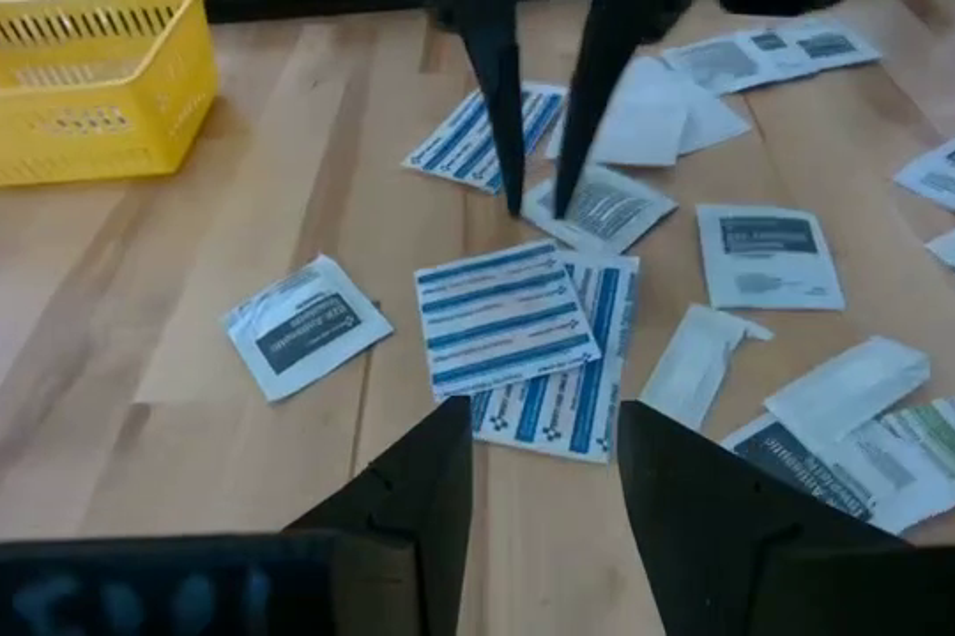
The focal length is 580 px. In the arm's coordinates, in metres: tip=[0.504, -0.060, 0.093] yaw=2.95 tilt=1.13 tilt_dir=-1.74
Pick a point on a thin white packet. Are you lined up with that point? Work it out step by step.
Thin white packet: at (310, 320)
Going straight down, the gripper lands at: (548, 569)
Gap right in the picture ≈ -0.087 m
Gap up in the picture ≈ 0.094 m
Picture right, in the arm's axes = (cos(yaw), sin(yaw)) = (cos(2.95), sin(2.95)) = (-0.982, 0.190)
Picture up, in the arm's axes = (-sin(yaw), cos(yaw)) = (-0.190, -0.982)
Move = gap right × picture right + gap up × picture up = -0.087 × (-0.982, 0.190) + 0.094 × (-0.190, -0.982) = (0.068, -0.109) m
Target = tip + move = (0.504, -0.060) + (0.068, -0.109) = (0.572, -0.169) m
Length of the move = √(0.068² + (-0.109)²) = 0.128 m
Lined up (within 0.02 m)? 0.128 ≥ 0.02, so no
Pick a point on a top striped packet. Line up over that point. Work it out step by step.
Top striped packet: at (506, 327)
Going straight down, the gripper lands at: (548, 569)
Gap right in the picture ≈ -0.010 m
Gap up in the picture ≈ 0.086 m
Picture right, in the arm's axes = (cos(yaw), sin(yaw)) = (cos(2.95), sin(2.95)) = (-0.982, 0.190)
Picture up, in the arm's axes = (-sin(yaw), cos(yaw)) = (-0.190, -0.982)
Move = gap right × picture right + gap up × picture up = -0.010 × (-0.982, 0.190) + 0.086 × (-0.190, -0.982) = (-0.007, -0.086) m
Target = tip + move = (0.504, -0.060) + (-0.007, -0.086) = (0.497, -0.146) m
Length of the move = √((-0.007)² + (-0.086)²) = 0.086 m
Lined up before moving (within 0.02 m)? 0.086 ≥ 0.02, so no
